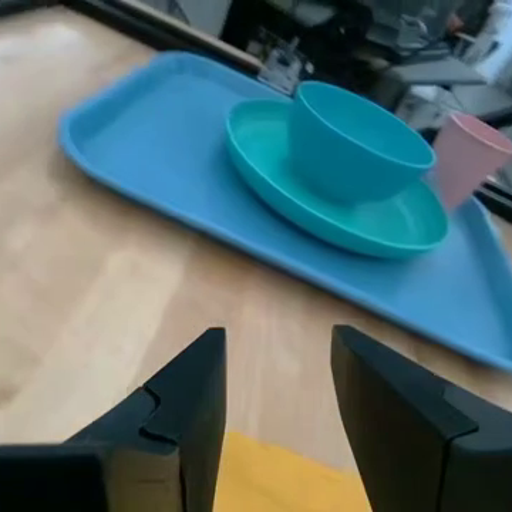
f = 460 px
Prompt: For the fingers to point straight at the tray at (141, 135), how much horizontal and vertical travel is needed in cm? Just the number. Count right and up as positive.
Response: [-9.8, 1.9]

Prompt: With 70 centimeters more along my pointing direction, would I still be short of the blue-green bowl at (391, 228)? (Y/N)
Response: N

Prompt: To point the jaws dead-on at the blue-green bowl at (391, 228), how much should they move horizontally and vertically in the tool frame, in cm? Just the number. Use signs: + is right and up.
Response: [15.2, -7.3]

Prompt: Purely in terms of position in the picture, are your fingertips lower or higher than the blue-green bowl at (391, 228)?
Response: lower

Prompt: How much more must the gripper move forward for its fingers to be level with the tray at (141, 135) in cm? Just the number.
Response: 35.6

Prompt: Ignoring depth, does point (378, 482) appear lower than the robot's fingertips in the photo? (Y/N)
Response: Y

